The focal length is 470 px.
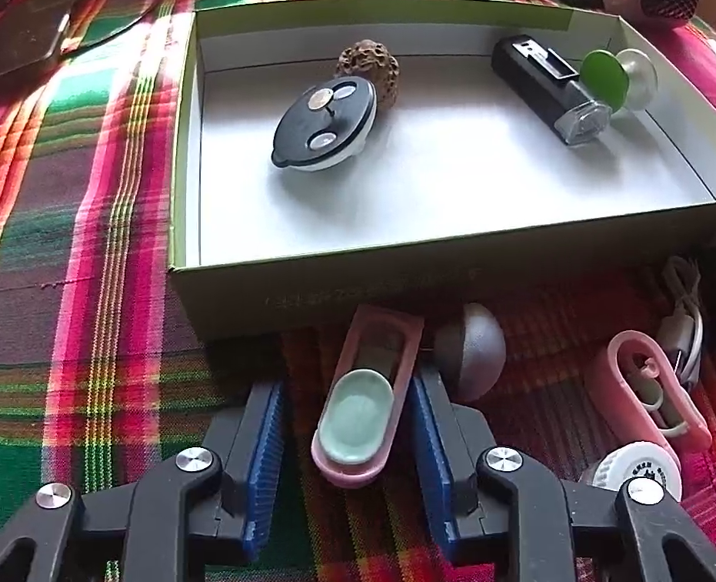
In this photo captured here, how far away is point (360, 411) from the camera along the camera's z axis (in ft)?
0.363

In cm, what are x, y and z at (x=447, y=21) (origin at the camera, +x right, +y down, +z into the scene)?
(4.6, -13.3, 20.6)

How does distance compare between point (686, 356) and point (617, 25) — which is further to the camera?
point (617, 25)

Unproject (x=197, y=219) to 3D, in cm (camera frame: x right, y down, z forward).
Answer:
(-5.3, -2.3, 14.9)

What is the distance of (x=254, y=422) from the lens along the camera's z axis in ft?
0.314

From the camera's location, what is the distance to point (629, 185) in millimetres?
184

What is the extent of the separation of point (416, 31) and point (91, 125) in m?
0.164

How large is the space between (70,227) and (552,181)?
0.626 feet

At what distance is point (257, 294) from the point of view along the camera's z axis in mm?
116

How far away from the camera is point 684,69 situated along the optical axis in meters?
0.268

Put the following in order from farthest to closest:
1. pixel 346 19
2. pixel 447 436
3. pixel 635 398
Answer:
1. pixel 346 19
2. pixel 635 398
3. pixel 447 436

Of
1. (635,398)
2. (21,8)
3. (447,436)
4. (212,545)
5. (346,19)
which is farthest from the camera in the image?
(21,8)

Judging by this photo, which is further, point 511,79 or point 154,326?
point 511,79

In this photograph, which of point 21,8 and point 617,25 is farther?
point 21,8

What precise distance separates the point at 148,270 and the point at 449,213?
10.6 centimetres

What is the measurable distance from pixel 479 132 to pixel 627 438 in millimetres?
137

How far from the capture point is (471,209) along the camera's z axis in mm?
168

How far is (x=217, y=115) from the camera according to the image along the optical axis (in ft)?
0.609

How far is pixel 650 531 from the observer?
0.060 meters

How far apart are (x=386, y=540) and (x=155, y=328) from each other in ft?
0.295

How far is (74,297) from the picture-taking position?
5.46 inches

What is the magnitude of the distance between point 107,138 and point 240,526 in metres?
0.177

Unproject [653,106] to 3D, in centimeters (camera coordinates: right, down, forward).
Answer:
(16.6, -9.8, 21.2)
